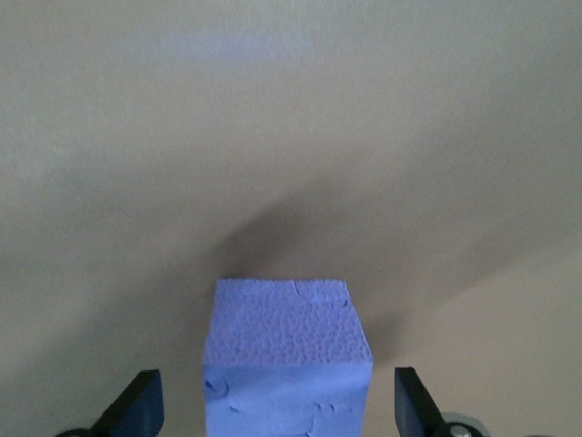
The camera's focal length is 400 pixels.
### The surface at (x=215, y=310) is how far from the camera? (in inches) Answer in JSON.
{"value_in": 6.2}

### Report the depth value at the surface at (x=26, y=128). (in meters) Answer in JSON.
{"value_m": 0.155}

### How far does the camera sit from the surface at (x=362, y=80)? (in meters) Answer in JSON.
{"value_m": 0.157}

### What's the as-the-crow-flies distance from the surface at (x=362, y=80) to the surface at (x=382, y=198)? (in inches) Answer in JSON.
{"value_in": 2.0}

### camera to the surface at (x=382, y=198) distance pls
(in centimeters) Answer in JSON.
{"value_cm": 17.5}

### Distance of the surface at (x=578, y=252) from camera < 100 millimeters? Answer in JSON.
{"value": false}

